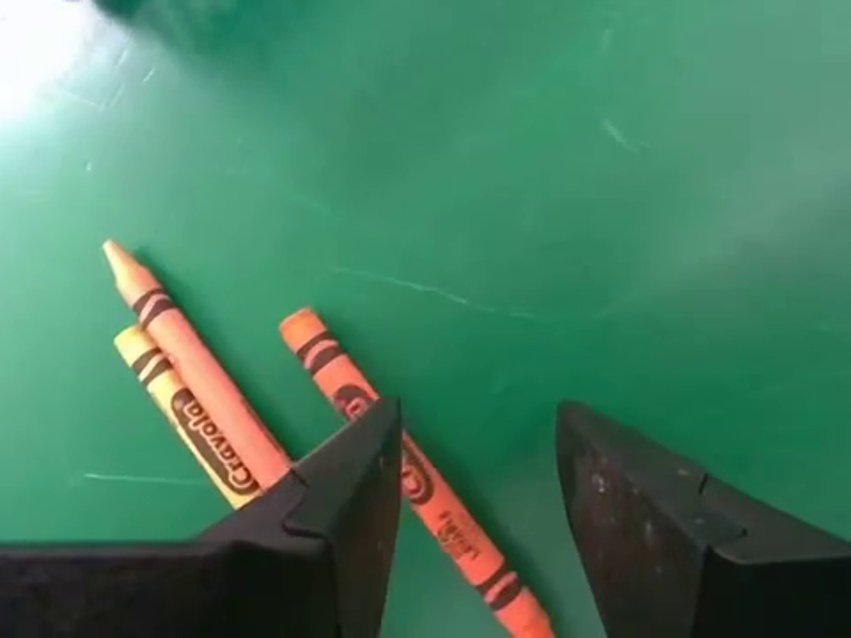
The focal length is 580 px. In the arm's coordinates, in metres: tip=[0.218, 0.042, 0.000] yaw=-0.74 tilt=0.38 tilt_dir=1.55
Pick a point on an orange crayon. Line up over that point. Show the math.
Orange crayon: at (451, 523)
Where the gripper would land: (490, 413)
Error right in the picture: about -0.007 m
Error up in the picture: about -0.022 m
Picture right, in the arm's axes = (cos(yaw), sin(yaw)) = (cos(-0.74), sin(-0.74)) = (0.738, -0.674)
Picture up, in the arm's axes = (-sin(yaw), cos(yaw)) = (0.674, 0.738)
Move = error right * picture right + error up * picture up = -0.007 * (0.738, -0.674) + (-0.022) * (0.674, 0.738) = (-0.020, -0.012) m
Target = tip + move = (0.218, 0.042) + (-0.020, -0.012) = (0.198, 0.030) m
Distance to move = sqrt((-0.020)^2 + (-0.012)^2) = 0.023 m
Lined up already (within 0.02 m)? 0.023 >= 0.02, so no
